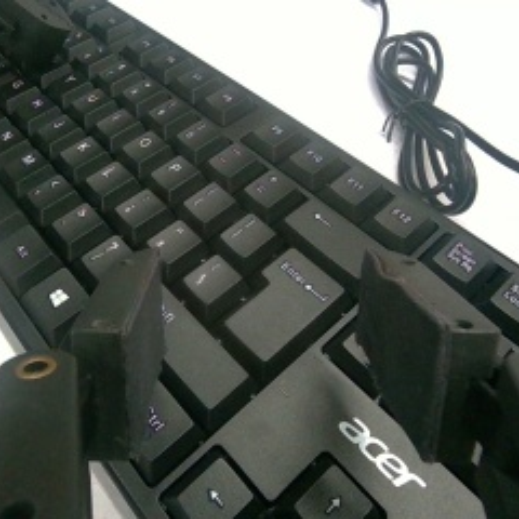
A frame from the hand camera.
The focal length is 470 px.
Q: Am I right that the shift key @ [301, 301] is wider than 0.9 cm? True or false?
A: true
Q: I'd like the real length of the shift key @ [301, 301], please.
A: 3.5 cm, roughly.
